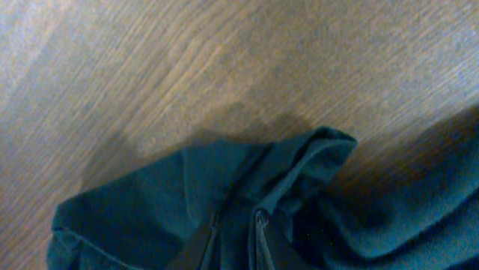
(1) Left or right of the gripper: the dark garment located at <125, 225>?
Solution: Left
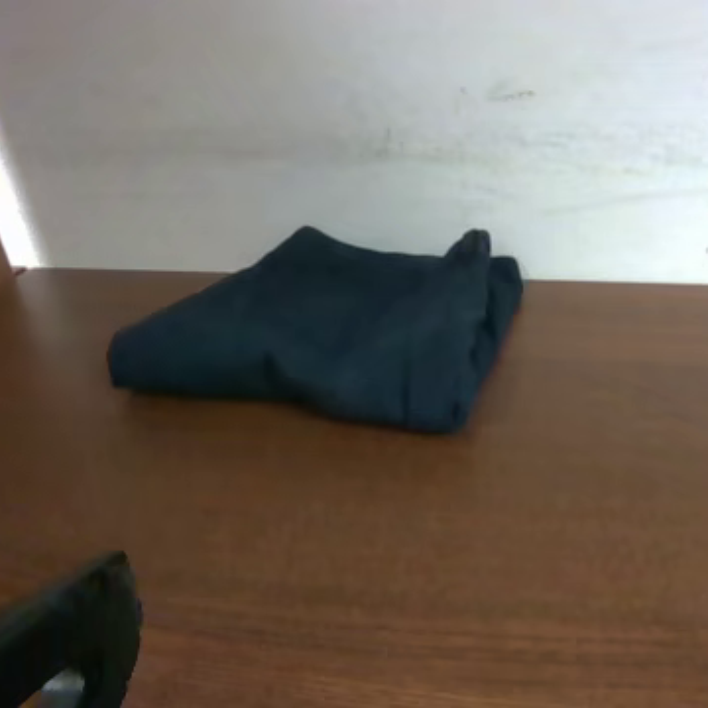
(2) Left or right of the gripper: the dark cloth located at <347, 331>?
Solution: Left
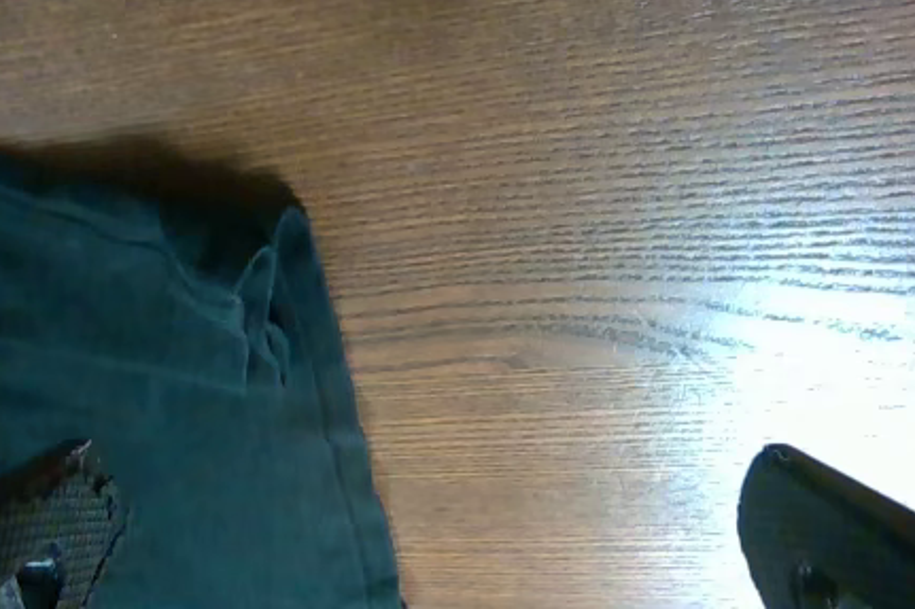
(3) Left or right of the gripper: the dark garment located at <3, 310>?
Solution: Left
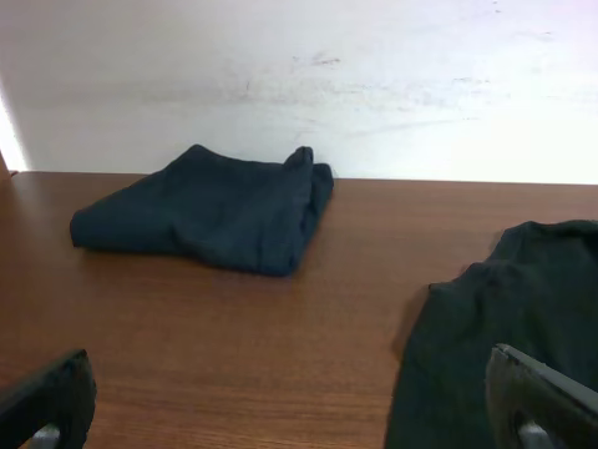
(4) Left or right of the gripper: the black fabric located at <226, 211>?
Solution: Left
